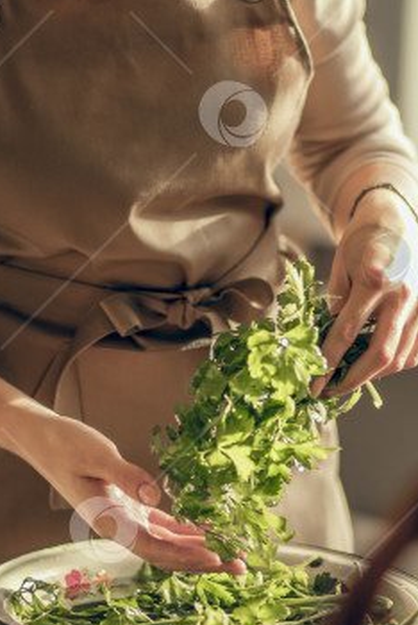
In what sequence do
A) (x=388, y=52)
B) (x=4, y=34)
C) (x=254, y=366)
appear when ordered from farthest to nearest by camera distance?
(x=388, y=52) > (x=4, y=34) > (x=254, y=366)

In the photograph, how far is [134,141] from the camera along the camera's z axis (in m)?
1.46

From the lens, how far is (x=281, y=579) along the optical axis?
1157 millimetres

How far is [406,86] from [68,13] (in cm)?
146

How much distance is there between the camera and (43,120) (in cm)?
145

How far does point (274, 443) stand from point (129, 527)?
14 cm

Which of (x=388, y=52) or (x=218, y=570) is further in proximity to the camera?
(x=388, y=52)

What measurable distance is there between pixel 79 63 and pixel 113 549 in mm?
528

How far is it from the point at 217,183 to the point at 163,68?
132mm

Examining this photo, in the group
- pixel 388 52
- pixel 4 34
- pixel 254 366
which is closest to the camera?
pixel 254 366

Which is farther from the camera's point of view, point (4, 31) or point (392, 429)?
point (392, 429)

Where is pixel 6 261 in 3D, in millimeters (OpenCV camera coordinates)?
(-222, -55, 1511)

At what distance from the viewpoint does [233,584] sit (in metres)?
1.14

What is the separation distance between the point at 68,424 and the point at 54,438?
18mm

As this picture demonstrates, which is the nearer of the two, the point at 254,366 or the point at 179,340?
the point at 254,366

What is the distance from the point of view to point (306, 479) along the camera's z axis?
1.57 meters

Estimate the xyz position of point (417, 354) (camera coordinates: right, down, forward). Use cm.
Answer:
(21, 4, 137)

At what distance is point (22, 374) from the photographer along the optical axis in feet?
4.99

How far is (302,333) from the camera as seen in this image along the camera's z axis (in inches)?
45.5

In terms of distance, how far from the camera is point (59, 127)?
4.76 ft

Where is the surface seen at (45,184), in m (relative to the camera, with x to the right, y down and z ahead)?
(-0.17, -0.13, 1.45)

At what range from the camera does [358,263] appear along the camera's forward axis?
139 centimetres

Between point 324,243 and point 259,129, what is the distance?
1.58 metres
